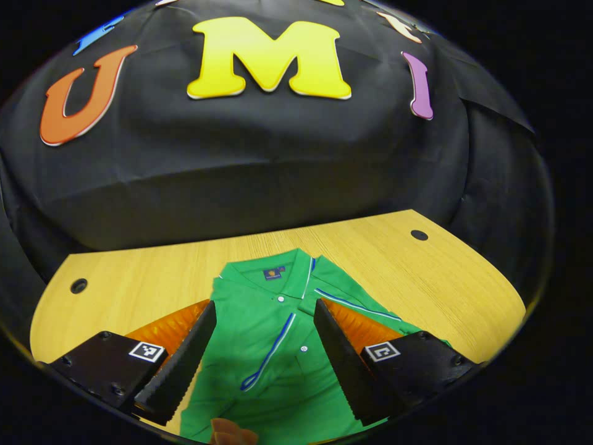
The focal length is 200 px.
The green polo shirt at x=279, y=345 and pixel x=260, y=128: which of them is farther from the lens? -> pixel x=260, y=128
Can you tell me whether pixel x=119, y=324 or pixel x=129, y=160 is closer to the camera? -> pixel x=119, y=324
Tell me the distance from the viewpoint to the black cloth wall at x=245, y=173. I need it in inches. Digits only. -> 14.4
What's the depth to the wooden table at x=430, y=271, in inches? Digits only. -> 12.6
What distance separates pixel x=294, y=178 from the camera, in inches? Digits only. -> 16.1
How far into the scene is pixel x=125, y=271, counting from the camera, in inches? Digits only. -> 10.8
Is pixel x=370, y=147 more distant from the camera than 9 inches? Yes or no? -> yes
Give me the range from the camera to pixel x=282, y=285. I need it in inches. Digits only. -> 11.4
